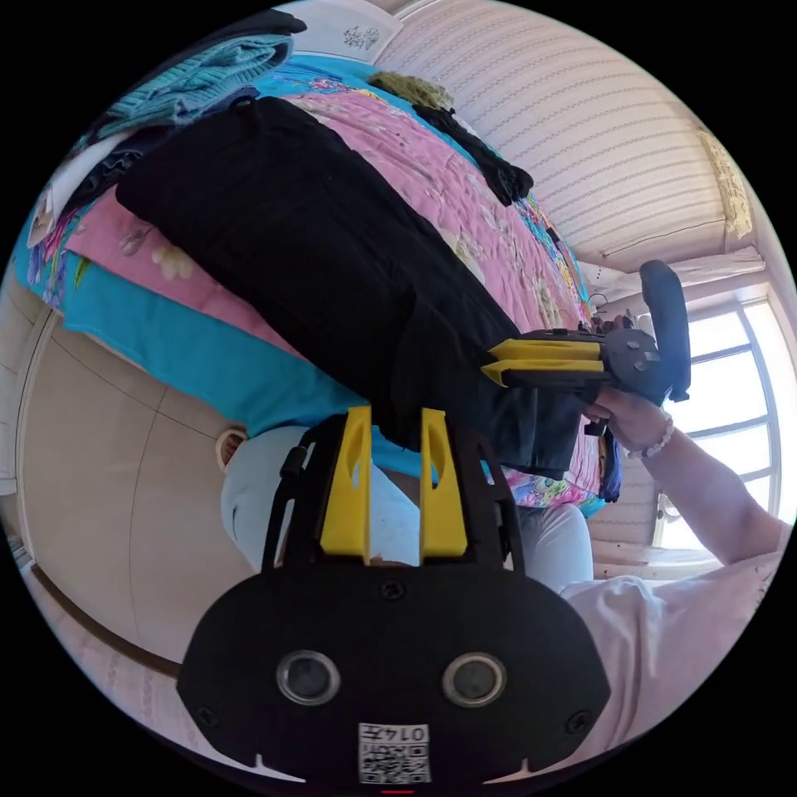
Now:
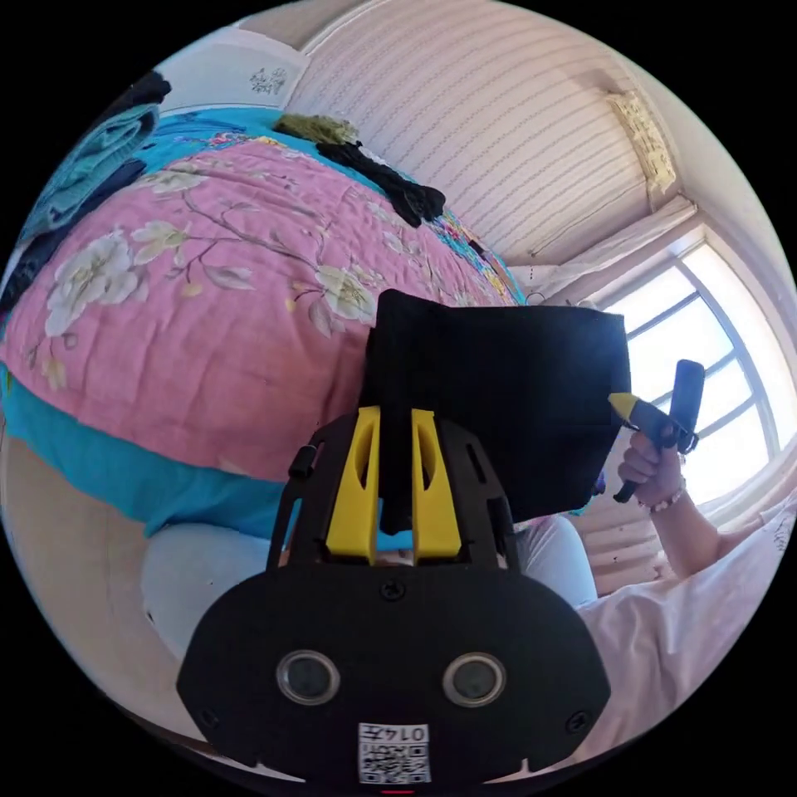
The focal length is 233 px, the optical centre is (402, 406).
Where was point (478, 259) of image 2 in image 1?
[553, 247]
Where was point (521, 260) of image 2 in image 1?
[592, 257]
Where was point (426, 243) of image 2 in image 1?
[513, 223]
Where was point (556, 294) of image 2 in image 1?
[618, 300]
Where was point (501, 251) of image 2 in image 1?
[574, 243]
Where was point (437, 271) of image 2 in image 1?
[521, 253]
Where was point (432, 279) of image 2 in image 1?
[517, 259]
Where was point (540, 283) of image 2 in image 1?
[605, 285]
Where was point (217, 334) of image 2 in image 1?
hidden
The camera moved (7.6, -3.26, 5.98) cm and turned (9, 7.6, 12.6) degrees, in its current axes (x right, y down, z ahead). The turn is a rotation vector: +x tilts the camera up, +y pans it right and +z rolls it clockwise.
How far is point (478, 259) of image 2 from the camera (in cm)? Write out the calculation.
In image 1: (553, 247)
Lens distortion: too large to triangulate
Estimated depth ≈ 116.6 cm
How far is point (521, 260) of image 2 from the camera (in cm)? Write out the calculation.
In image 1: (592, 257)
Lens distortion: too large to triangulate
Estimated depth ≈ 205.1 cm
